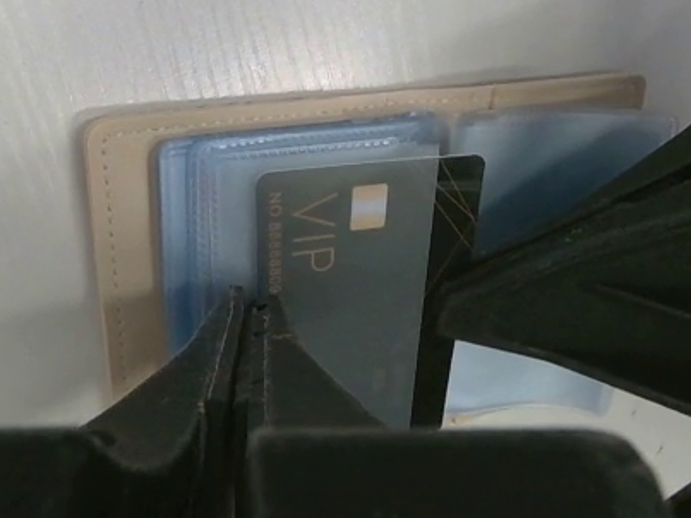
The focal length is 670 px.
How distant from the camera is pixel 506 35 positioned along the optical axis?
6.83 inches

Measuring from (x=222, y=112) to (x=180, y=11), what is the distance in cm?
2.2

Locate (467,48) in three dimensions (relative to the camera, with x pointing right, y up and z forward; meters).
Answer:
(0.030, 0.053, 0.169)

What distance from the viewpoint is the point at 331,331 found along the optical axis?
0.165 metres

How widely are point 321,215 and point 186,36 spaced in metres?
0.048

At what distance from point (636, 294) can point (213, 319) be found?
0.312 feet

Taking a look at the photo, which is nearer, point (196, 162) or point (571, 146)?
point (196, 162)

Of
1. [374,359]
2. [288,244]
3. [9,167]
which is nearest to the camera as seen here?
[9,167]

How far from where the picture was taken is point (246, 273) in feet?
0.493

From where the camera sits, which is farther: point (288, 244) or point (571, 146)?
point (571, 146)

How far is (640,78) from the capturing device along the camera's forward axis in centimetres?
20.3

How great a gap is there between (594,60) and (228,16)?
0.362 feet

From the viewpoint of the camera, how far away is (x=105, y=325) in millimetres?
146

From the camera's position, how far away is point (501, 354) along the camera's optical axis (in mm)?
207

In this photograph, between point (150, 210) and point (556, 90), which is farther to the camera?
point (556, 90)

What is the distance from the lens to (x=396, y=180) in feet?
0.509

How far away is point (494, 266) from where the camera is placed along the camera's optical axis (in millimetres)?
166

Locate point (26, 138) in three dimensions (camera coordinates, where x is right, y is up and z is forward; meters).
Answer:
(-0.062, 0.023, 0.124)

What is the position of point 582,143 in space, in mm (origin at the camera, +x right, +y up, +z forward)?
(64, 31, 186)

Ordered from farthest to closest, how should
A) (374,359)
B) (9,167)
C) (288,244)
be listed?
1. (374,359)
2. (288,244)
3. (9,167)

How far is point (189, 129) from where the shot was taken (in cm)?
13.9

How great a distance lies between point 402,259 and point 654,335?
5.9 cm

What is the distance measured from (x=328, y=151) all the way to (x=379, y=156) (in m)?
0.013
